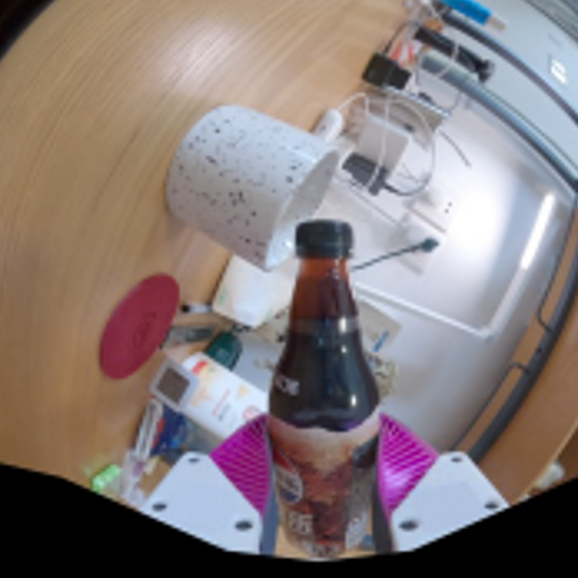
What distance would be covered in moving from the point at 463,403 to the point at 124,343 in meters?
0.616

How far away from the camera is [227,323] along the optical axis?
43.3 cm

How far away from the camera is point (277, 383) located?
0.357ft

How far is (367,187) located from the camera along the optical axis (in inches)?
14.69

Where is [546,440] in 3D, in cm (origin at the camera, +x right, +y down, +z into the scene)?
(38.5, 23.3, 25.5)

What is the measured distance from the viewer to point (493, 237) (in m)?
0.473

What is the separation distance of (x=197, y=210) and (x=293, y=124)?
0.513ft

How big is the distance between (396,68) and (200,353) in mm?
447

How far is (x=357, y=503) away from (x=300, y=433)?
5.3cm

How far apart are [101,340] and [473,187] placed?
629 mm

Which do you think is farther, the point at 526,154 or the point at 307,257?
the point at 526,154

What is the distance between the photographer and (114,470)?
8.40 inches

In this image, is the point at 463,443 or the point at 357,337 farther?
the point at 463,443

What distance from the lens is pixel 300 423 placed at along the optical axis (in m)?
0.099

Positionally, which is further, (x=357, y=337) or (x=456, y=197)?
(x=456, y=197)

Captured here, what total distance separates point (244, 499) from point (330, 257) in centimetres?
8.7

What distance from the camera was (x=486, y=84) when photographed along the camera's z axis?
418mm

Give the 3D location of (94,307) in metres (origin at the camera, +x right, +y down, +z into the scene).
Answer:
(-0.106, 0.009, 0.130)

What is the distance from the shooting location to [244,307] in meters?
0.291

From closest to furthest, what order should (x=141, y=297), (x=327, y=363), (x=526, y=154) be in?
(x=327, y=363), (x=141, y=297), (x=526, y=154)

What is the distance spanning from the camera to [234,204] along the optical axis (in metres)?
0.125

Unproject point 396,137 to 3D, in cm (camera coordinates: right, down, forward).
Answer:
(15.1, -22.4, 36.2)

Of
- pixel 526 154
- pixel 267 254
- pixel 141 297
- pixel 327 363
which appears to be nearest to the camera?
pixel 327 363
